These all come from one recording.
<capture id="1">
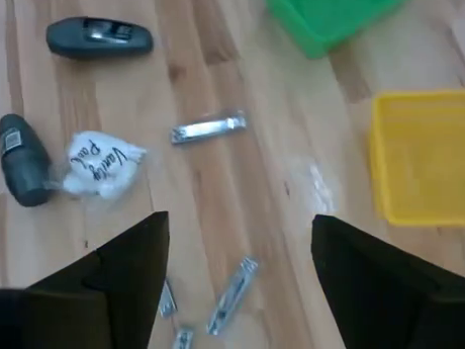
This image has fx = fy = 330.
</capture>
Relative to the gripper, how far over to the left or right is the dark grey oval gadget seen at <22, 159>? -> left by 200 mm
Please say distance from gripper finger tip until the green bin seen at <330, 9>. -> 348 mm
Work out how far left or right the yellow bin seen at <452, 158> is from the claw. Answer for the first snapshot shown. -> right by 223 mm
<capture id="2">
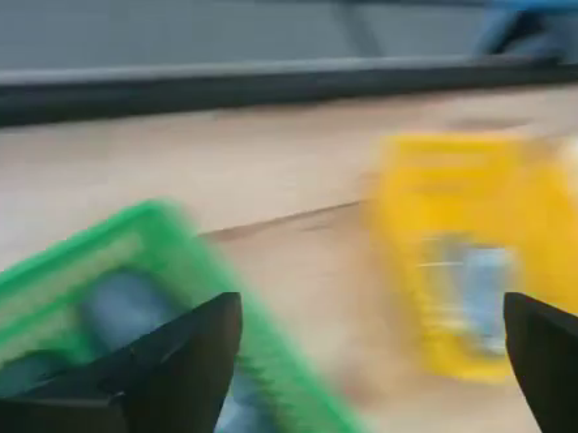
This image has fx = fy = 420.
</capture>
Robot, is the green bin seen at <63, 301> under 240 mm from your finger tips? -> yep
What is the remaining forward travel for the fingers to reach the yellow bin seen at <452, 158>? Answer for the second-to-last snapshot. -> 202 mm
